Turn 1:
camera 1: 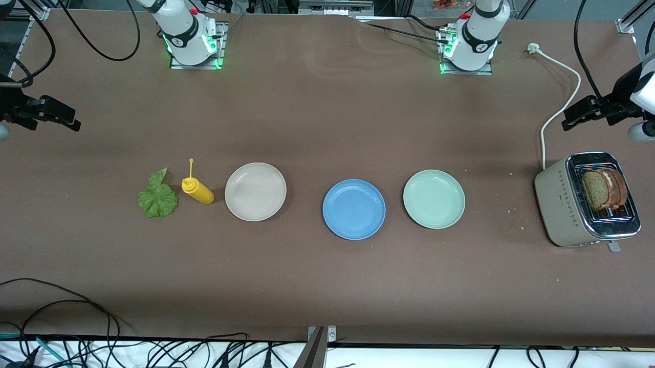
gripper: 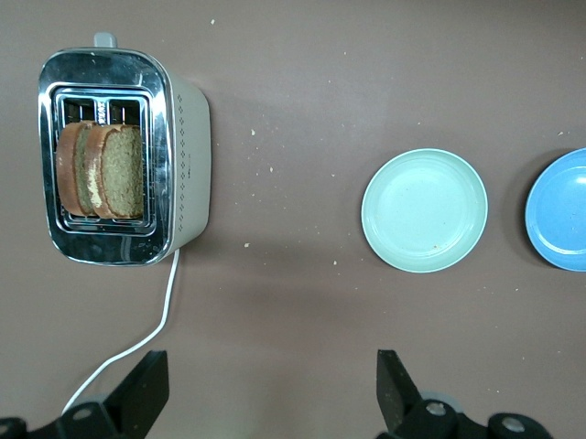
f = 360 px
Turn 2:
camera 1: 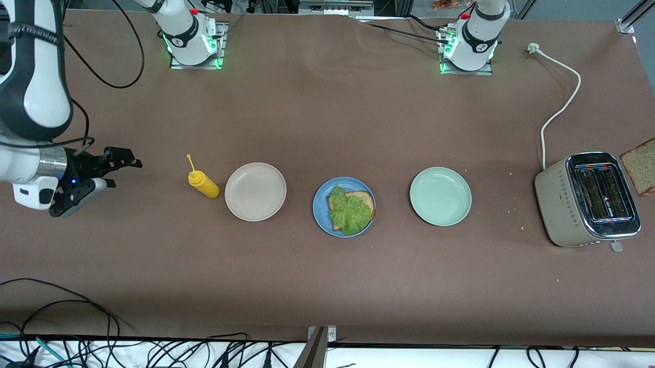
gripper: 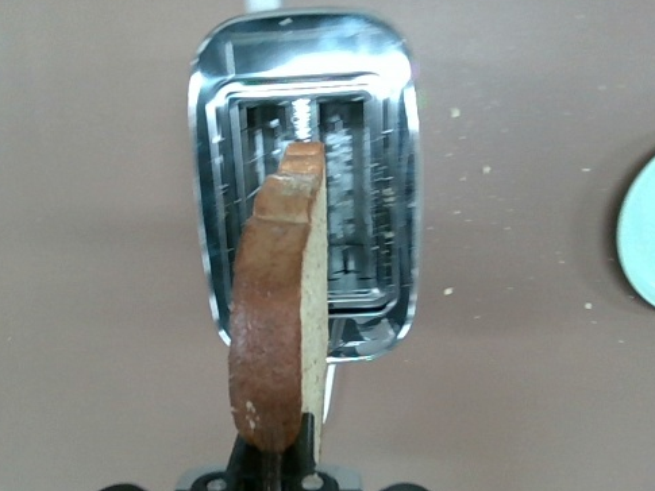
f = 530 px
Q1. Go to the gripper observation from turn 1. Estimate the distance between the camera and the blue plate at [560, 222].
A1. 56.0 centimetres or so.

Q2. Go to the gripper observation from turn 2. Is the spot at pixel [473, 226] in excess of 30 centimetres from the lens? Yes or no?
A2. yes

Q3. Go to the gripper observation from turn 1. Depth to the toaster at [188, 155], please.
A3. Depth: 45.0 centimetres.

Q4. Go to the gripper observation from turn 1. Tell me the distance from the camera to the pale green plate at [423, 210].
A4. Approximately 56.7 centimetres.

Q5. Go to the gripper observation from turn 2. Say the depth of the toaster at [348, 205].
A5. 36.7 centimetres or so.

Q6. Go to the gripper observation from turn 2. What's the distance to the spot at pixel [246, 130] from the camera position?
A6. 34.1 centimetres or so.

